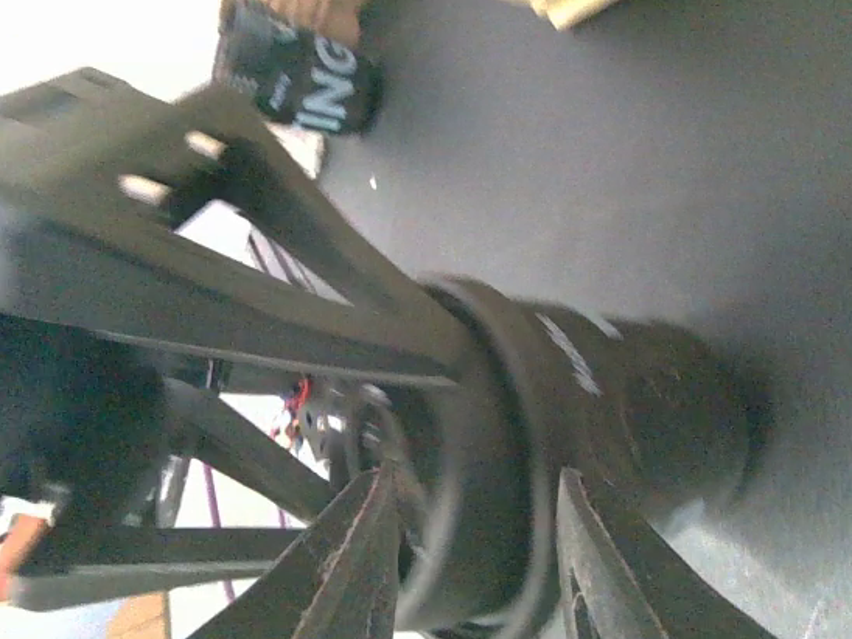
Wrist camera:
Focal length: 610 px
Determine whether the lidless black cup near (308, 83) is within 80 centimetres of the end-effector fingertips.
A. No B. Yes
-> B
